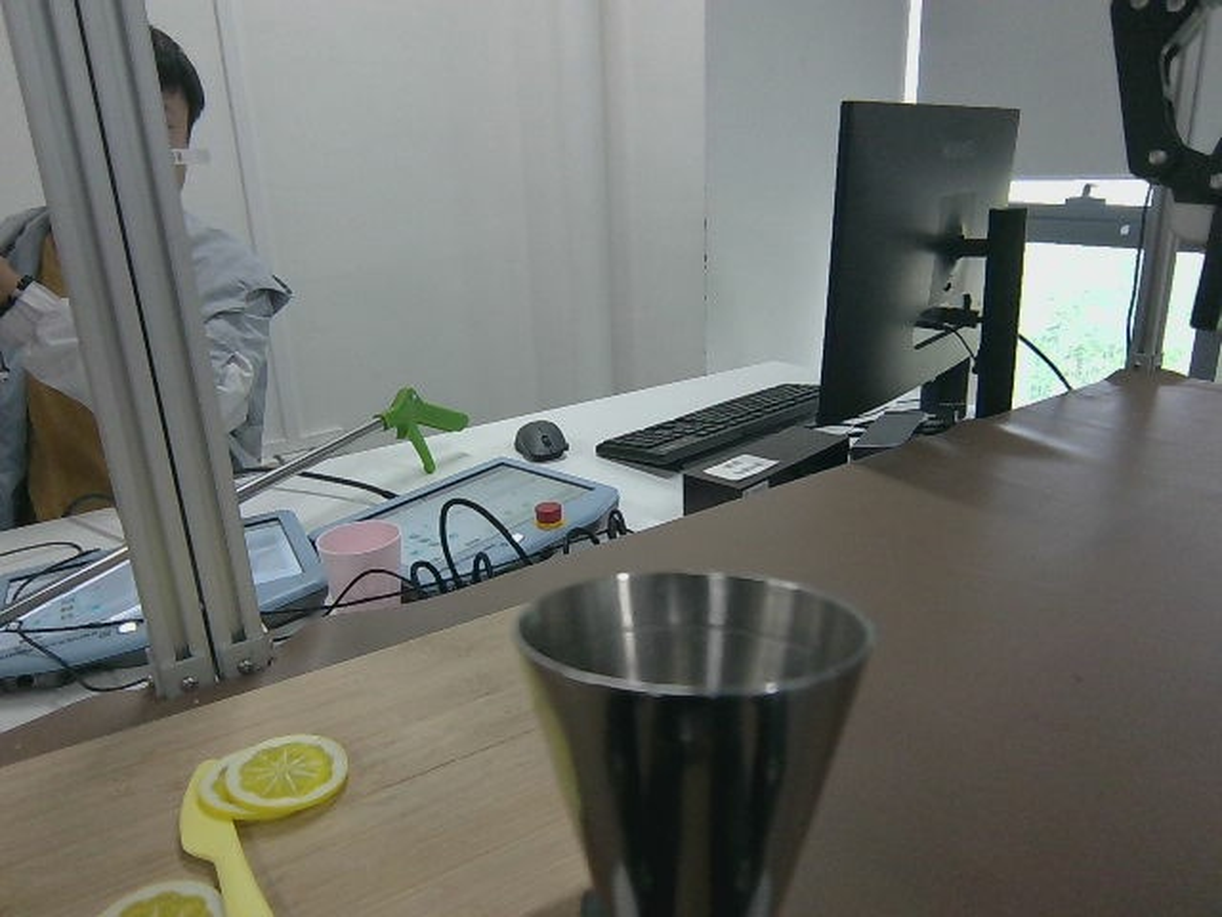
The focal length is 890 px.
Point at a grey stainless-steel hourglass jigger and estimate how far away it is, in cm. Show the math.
Position in the image: (694, 692)
Opposite edges: (550, 745), (835, 745)
Size in the image = 835 - 550 = 285 px
Real size ≈ 3.6 cm
Distance = focal length * real size / size in the image = 890 * 3.6 / 285 = 11.2 cm
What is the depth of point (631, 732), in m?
0.11
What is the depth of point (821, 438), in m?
1.10
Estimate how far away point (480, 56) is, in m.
2.57
